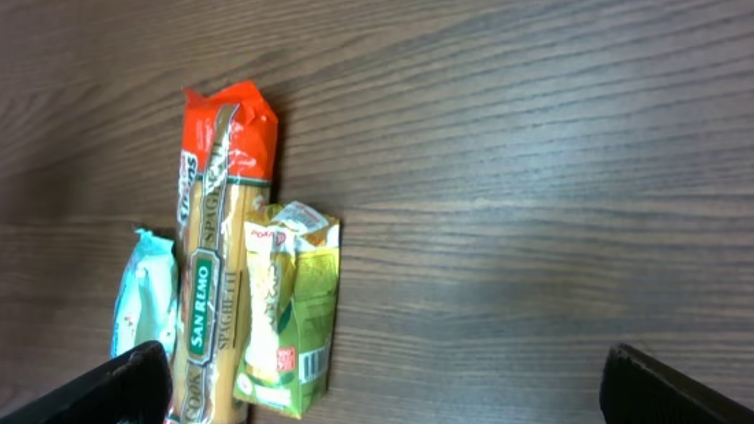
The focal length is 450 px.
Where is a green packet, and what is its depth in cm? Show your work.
Pixel: (292, 235)
Edges: (280, 412), (294, 201)
Span in pixels = √((294 − 280)² + (412 − 201)²) = 211 px
Actual span ≈ 13.7 cm
Distance from the camera = focal length × actual span ÷ span in pixels = 450 × 13.7 ÷ 211 = 29.2 cm
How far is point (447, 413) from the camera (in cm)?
29.3
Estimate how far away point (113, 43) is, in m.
0.389
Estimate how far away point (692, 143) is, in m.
0.247
